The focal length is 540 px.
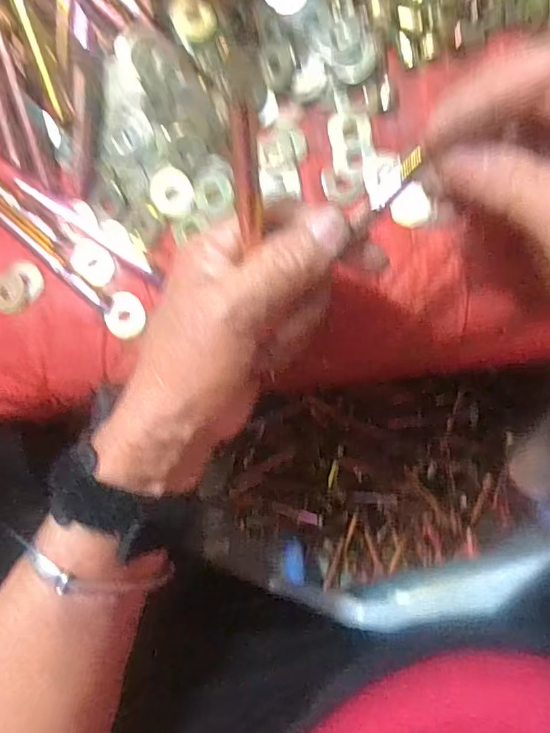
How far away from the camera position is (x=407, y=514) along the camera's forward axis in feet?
2.116

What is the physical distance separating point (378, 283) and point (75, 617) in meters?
0.210

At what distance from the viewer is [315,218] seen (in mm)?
209

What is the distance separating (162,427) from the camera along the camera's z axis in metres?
0.217

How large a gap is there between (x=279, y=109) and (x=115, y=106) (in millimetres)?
87

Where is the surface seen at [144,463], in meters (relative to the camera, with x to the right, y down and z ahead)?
(-0.054, 0.040, 0.223)

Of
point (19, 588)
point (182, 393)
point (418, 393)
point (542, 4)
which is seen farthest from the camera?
point (418, 393)

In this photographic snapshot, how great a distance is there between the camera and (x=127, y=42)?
0.280 metres

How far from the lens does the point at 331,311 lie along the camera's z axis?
27.9 centimetres

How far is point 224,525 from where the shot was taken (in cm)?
75.0

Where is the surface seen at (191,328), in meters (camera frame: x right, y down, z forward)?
(-0.032, -0.014, 0.204)

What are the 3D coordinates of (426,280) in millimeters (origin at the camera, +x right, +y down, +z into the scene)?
(78, -44, 276)

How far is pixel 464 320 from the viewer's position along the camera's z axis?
0.277 metres

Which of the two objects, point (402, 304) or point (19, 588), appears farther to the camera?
point (402, 304)

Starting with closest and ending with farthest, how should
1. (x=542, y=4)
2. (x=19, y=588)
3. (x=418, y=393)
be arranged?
(x=19, y=588) → (x=542, y=4) → (x=418, y=393)

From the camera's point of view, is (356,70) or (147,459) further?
(356,70)

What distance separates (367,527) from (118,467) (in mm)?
494

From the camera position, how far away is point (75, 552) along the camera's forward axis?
0.228 meters

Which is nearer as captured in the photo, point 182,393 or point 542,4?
point 182,393

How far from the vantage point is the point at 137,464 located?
0.726 ft

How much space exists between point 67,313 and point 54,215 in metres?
0.054

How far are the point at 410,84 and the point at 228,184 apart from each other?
106 millimetres

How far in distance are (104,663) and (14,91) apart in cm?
29.5
